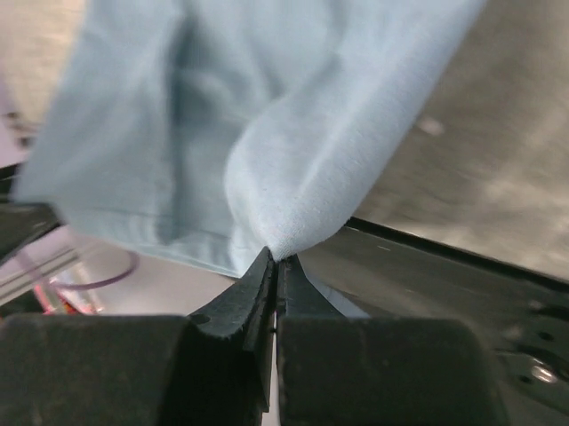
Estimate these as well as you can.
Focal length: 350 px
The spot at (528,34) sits 14.9 cm from the camera.
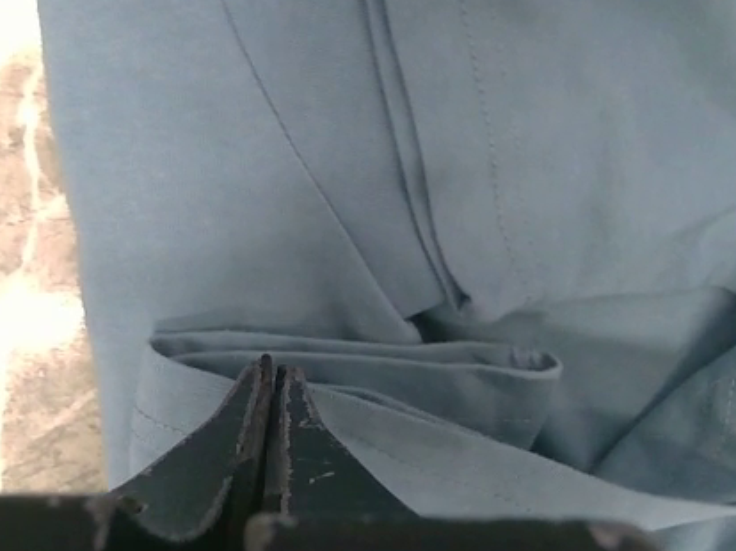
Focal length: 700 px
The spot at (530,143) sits 17.3 cm from the camera.
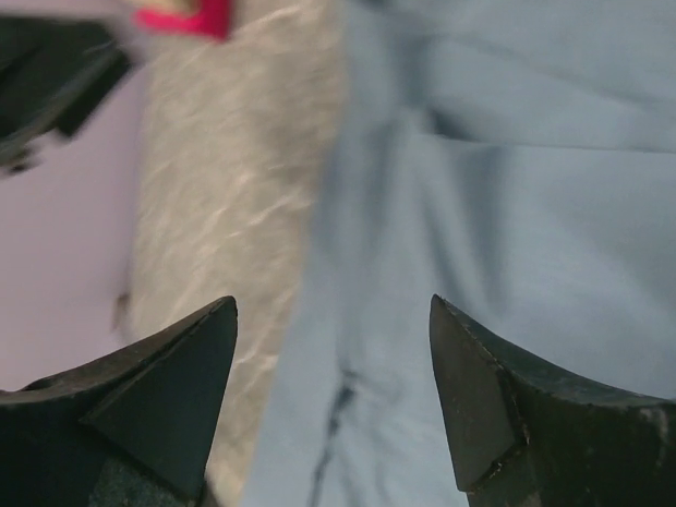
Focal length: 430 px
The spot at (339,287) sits 31.6 cm from the camera.
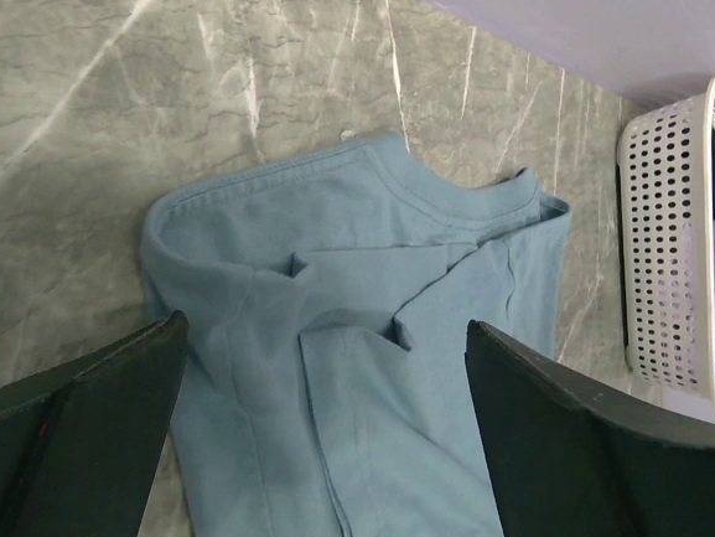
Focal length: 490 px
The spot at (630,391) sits 57.8 cm from the camera.
